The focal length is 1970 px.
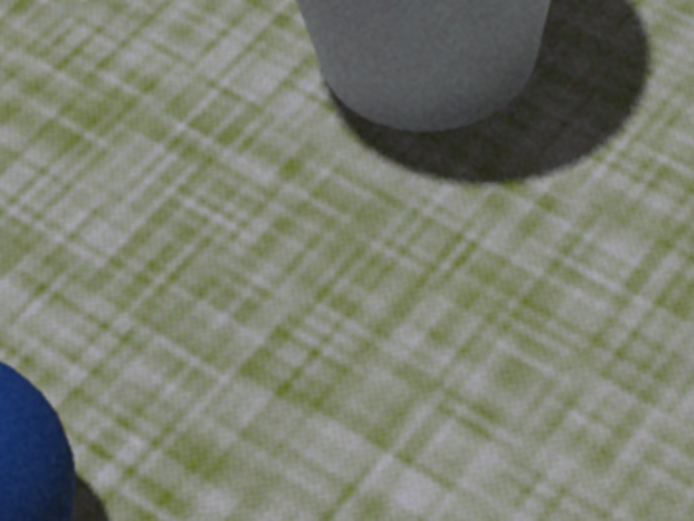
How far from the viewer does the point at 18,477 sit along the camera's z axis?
0.387m

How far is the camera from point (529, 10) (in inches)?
18.02

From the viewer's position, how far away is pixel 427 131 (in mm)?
486

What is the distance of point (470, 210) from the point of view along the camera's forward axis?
47.1 centimetres

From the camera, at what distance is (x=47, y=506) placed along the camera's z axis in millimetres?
393

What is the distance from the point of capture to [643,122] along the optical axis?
1.585 ft

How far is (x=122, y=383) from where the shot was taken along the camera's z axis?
451 mm

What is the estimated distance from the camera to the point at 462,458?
0.433 m
